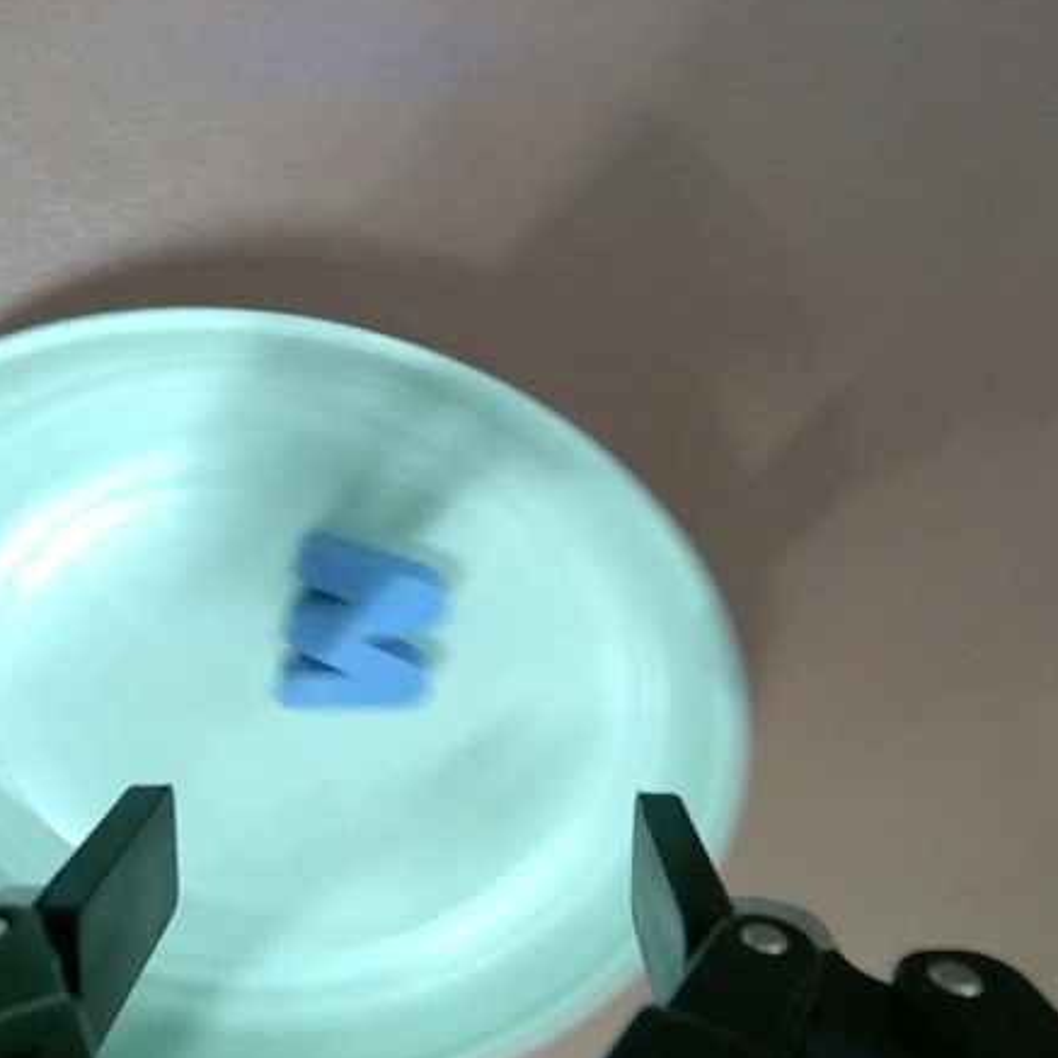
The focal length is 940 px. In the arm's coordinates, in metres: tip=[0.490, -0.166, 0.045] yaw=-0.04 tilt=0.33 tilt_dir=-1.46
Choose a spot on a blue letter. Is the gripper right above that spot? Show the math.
Blue letter: at (361, 623)
Going straight down, the gripper lands at: (406, 713)
Offset right in the image ~ -0.008 m
Offset up in the image ~ 0.025 m
Image right, in the arm's axes = (cos(yaw), sin(yaw)) = (cos(-0.04), sin(-0.04)) = (0.999, -0.040)
Image up, in the arm's axes = (-sin(yaw), cos(yaw)) = (0.040, 0.999)
Move = offset right * image right + offset up * image up = -0.008 * (0.999, -0.040) + 0.025 * (0.040, 0.999) = (-0.007, 0.025) m
Target = tip + move = (0.490, -0.166) + (-0.007, 0.025) = (0.483, -0.141) m
Length of the move = sqrt((-0.007)**2 + 0.025**2) = 0.026 m
Lined up (within 0.02 m)? 0.026 >= 0.02, so no
